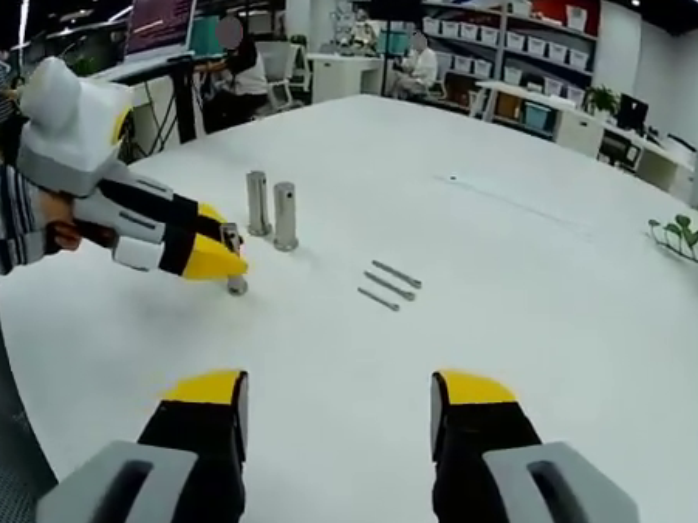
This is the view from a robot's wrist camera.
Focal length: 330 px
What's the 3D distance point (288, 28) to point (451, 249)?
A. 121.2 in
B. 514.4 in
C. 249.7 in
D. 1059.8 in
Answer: C
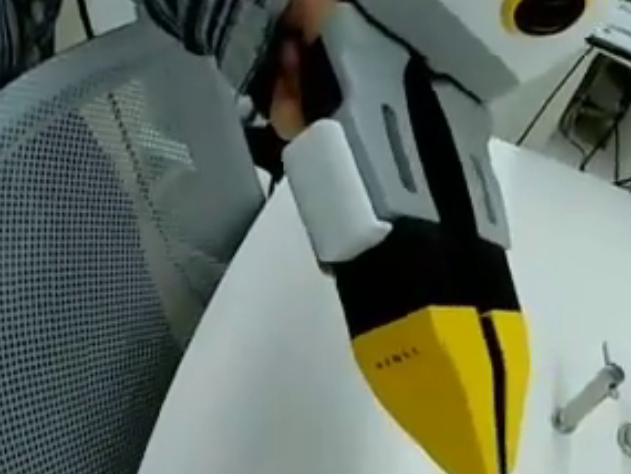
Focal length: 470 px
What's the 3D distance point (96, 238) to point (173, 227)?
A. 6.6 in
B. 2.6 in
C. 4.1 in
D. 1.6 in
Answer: B
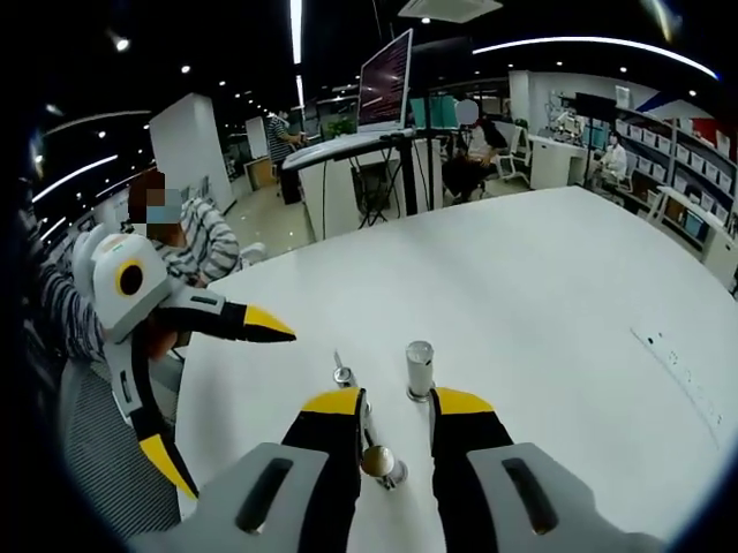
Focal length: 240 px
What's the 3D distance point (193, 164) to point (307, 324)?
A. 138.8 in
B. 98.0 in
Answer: A
